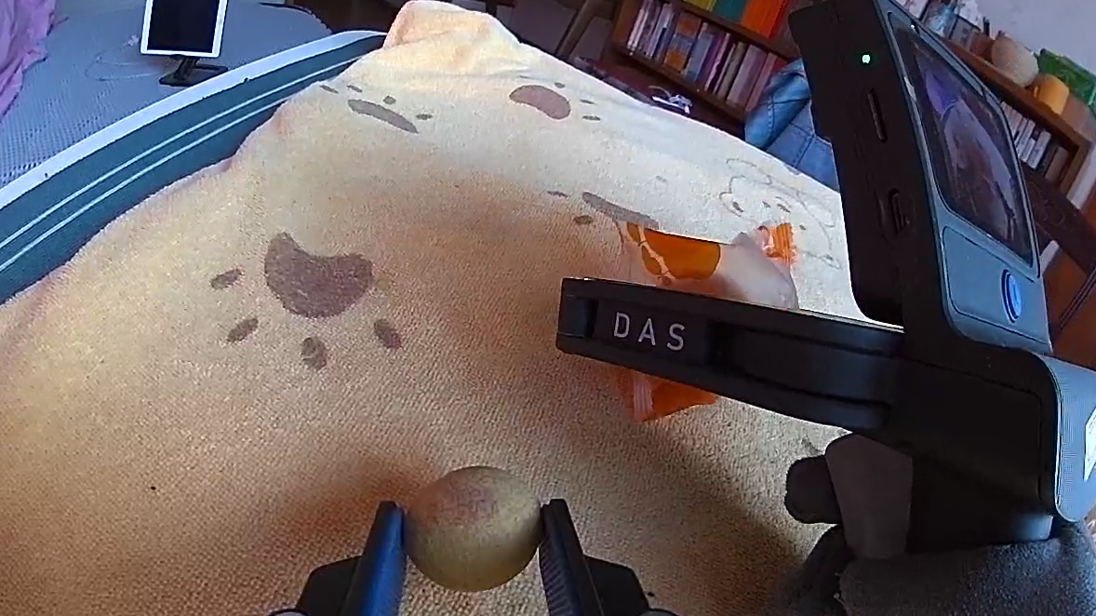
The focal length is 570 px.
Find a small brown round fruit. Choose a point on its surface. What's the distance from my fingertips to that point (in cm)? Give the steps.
Where the fingertips would meet: pixel (471, 521), depth ~ 13.1 cm
Small brown round fruit: pixel (474, 523), depth ~ 11.1 cm
Ahead = object depth - fingertip depth = 11.1 - 13.1 = -2.0 cm
Right of the fingertips ~ 0.1 cm
Down from the fingertips ~ -0.5 cm
Distance = sqrt(ahead**2 + right**2 + down**2) = sqrt((-2.0)**2 + 0.1**2 + (-0.5)**2) = 2.1 cm
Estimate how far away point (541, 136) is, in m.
0.336
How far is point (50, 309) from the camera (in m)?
0.145
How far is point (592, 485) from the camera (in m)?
0.167
